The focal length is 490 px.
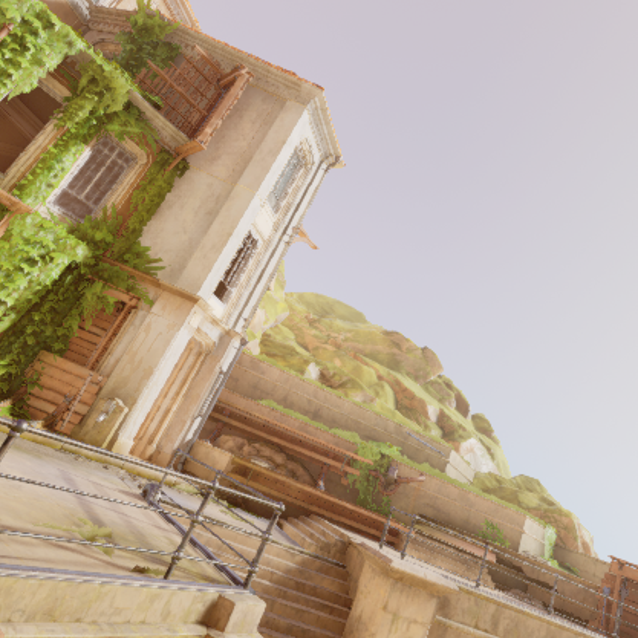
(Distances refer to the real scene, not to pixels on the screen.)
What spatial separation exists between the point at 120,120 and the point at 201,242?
4182 mm

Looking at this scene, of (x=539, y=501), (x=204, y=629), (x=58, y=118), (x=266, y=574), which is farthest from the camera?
(x=539, y=501)

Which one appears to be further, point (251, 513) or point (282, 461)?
point (282, 461)

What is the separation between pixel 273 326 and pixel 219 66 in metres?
16.5

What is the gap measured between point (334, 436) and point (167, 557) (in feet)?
40.9

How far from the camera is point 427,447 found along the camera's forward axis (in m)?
20.7

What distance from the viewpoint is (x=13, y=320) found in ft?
44.3

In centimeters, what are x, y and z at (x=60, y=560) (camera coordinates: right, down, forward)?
(-226, 214, 492)

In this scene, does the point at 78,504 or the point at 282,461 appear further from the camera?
the point at 282,461

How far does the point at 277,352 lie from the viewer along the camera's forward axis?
25.2 meters

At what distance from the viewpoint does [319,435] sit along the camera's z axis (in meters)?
18.6

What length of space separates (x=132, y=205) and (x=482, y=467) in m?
23.2

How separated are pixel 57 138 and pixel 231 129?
508cm

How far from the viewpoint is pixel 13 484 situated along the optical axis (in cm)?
712

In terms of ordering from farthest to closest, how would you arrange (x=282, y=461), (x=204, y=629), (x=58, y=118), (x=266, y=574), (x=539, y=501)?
(x=539, y=501), (x=282, y=461), (x=58, y=118), (x=266, y=574), (x=204, y=629)

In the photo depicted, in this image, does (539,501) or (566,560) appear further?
(539,501)

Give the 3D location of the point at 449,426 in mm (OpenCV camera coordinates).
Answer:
(7923, 6337, 29031)

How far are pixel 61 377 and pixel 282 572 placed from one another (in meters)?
7.55

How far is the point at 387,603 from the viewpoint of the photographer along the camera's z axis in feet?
30.4

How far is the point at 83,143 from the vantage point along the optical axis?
14.3m

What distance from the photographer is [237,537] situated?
11080 millimetres

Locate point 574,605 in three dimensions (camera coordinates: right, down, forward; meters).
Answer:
(8.07, 8.93, 15.08)

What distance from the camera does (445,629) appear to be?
10197mm
